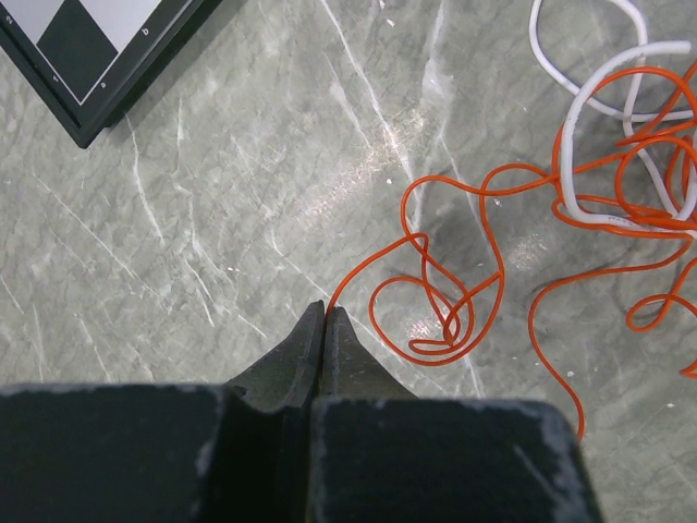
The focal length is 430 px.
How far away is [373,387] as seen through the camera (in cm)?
7.9

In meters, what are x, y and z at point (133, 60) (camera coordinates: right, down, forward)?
(-0.099, -0.095, 0.196)

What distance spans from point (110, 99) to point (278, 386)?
191 millimetres

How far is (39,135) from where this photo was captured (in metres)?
0.249

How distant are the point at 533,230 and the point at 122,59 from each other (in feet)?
0.672

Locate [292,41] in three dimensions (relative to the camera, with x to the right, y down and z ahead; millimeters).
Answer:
(-25, -102, 195)

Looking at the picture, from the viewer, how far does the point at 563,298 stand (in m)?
0.193

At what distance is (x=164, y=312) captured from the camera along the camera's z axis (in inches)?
10.24

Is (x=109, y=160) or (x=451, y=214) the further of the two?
(x=109, y=160)

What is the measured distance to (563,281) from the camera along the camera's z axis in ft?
0.623

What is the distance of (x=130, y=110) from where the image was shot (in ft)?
0.746

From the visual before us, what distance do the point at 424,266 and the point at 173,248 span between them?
0.143 m

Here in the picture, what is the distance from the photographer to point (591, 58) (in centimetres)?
16.5

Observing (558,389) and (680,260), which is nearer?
(680,260)

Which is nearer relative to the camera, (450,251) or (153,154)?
(450,251)

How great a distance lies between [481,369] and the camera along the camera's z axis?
0.213m

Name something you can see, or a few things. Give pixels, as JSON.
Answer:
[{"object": "orange cable", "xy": [405, 213]}]

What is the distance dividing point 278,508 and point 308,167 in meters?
0.169
